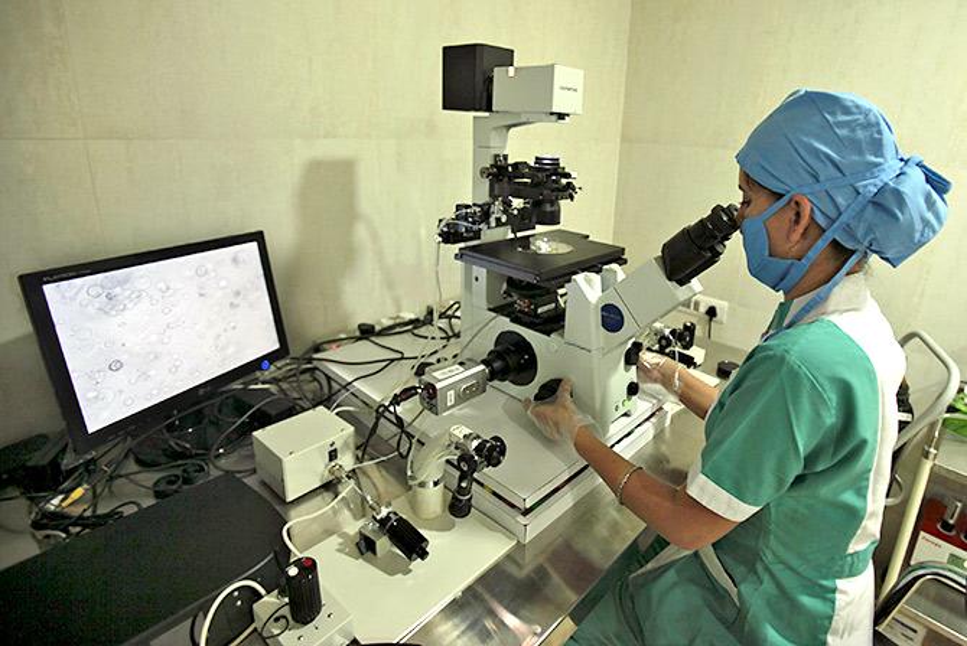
Would the control box at (303, 452) make it through a 2 inches-wide passage? (yes/no) -> no
Looking at the picture, what's the actual width of the latex glove at (557, 414)? Measure in inches. -> about 4.1 inches
The length of the blue surgical cap at (847, 170) is what? Measure in inches. -> about 10.8 inches
Which has the larger depth value, the blue surgical cap at (847, 170) or the latex glove at (557, 414)? -> the latex glove
Determine the physical width of the cylindrical black container at (303, 590). Measure in inches. -> about 1.6 inches
how far away is the control box at (303, 452) from the camera in this shot
Measure in inches. -> about 40.7 inches
